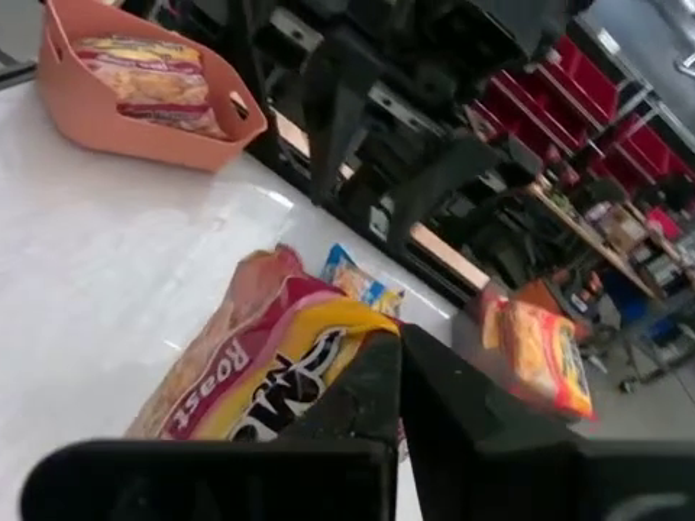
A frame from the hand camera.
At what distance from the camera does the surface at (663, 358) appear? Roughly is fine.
341cm
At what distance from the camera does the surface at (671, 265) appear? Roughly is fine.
319cm
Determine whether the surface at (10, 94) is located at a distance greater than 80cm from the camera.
no
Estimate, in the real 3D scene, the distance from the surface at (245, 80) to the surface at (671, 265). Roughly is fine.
352cm
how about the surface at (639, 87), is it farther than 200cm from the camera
yes
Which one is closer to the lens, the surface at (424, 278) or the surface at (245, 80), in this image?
the surface at (245, 80)
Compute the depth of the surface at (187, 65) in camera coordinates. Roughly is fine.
46cm
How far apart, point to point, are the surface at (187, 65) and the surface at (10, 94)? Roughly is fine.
16cm
